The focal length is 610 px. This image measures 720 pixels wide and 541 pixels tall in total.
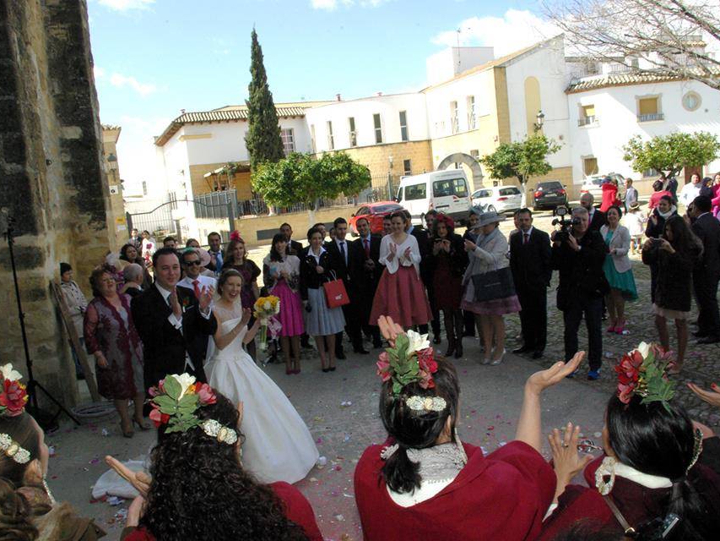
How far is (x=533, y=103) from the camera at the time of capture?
35239 millimetres

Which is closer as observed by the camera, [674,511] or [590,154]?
[674,511]

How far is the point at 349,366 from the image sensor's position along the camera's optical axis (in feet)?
25.3

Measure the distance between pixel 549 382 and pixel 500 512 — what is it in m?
0.70

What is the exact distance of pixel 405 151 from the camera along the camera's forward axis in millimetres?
40349

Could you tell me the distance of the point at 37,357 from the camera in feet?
20.6

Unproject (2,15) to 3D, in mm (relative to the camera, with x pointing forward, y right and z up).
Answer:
(5957, -3501, 2490)

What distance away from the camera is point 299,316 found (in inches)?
297

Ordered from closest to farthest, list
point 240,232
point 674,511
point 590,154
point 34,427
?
point 674,511 → point 34,427 → point 240,232 → point 590,154

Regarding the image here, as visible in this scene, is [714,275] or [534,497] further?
[714,275]

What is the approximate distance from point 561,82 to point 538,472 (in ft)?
123

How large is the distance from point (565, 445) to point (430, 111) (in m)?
40.2

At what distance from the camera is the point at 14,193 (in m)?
6.10

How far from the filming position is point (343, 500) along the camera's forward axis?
14.5 ft

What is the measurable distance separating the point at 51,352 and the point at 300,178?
845 inches

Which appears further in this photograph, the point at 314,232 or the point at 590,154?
the point at 590,154

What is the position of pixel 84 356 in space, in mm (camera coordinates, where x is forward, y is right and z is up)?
(6884, -3110, -968)

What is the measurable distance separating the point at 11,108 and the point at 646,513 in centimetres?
646

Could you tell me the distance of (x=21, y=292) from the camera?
621 centimetres

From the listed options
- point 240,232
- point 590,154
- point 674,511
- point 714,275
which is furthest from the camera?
point 590,154

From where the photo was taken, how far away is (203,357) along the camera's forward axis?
5239 mm

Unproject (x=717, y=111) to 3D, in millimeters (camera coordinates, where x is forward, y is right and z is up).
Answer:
(34260, 20038, 8932)

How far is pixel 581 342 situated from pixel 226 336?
15.5 feet
